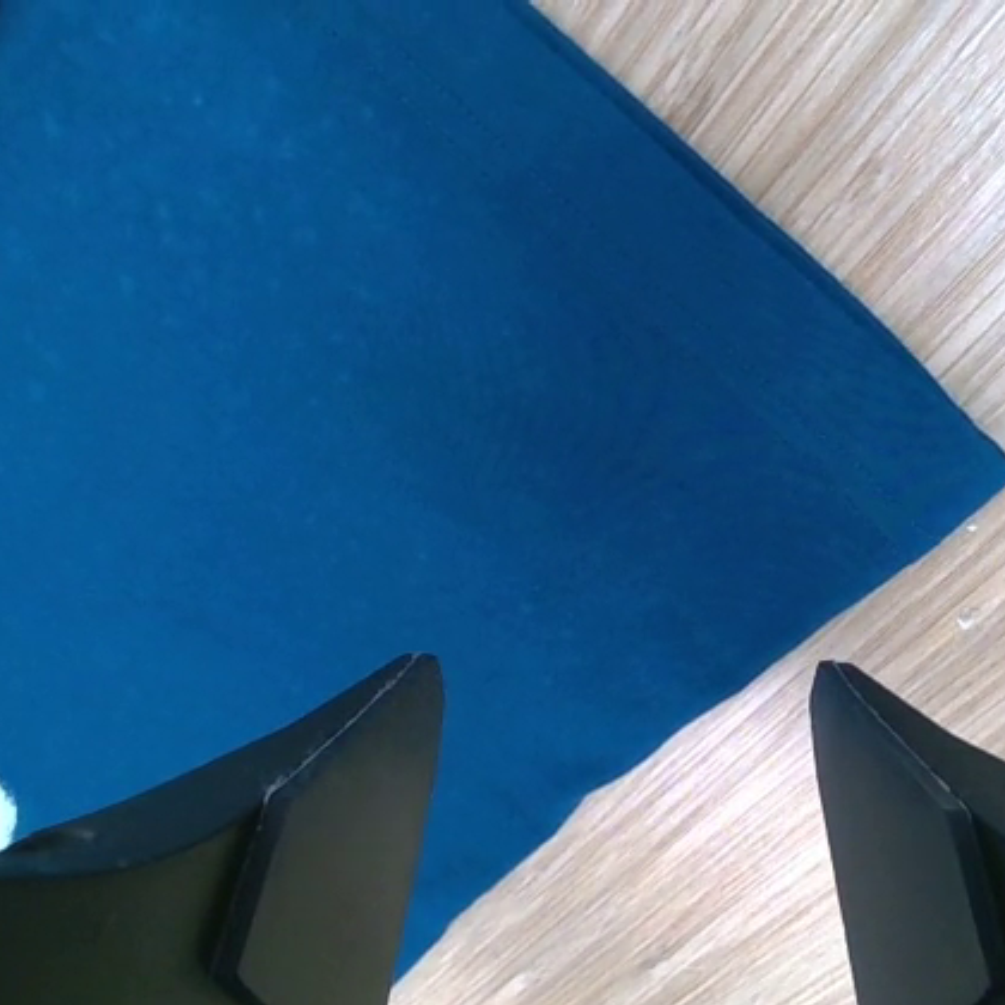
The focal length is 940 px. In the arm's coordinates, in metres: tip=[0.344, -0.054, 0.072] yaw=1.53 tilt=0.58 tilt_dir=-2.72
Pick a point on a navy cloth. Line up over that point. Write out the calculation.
Navy cloth: at (317, 336)
Going straight down, the gripper lands at: (702, 565)
Offset right in the picture ≈ -0.088 m
Offset up in the picture ≈ 0.045 m
Picture right, in the arm's axes = (cos(yaw), sin(yaw)) = (cos(1.53), sin(1.53)) = (0.041, 0.999)
Picture up, in the arm's axes = (-sin(yaw), cos(yaw)) = (-0.999, 0.041)
Move = offset right · picture right + offset up · picture up = -0.088 · (0.041, 0.999) + 0.045 · (-0.999, 0.041) = (-0.049, -0.086) m
Target = tip + move = (0.344, -0.054) + (-0.049, -0.086) = (0.295, -0.140) m
Length of the move = √((-0.049)² + (-0.086)²) = 0.099 m
Lined up to begin with (within 0.02 m)? 0.099 ≥ 0.02, so no
